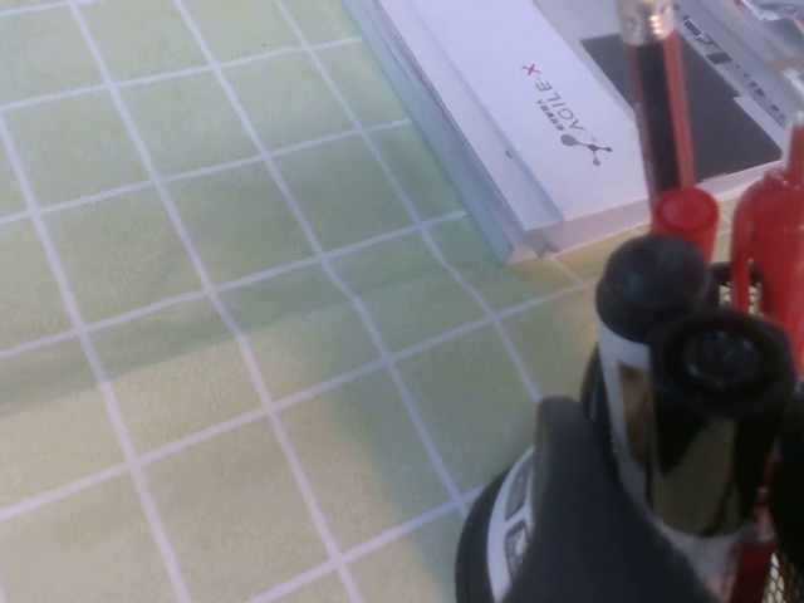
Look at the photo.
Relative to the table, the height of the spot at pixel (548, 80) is 1.1 inches.
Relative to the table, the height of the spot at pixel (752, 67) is 1.1 inches.
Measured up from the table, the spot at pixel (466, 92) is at 1.0 inches.
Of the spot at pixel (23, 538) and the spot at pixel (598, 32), the spot at pixel (23, 538) is lower.
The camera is 8.3 inches above the table.
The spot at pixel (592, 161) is 1.1 inches above the table.
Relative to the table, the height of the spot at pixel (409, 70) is 0.7 inches.
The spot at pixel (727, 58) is 1.1 inches above the table.
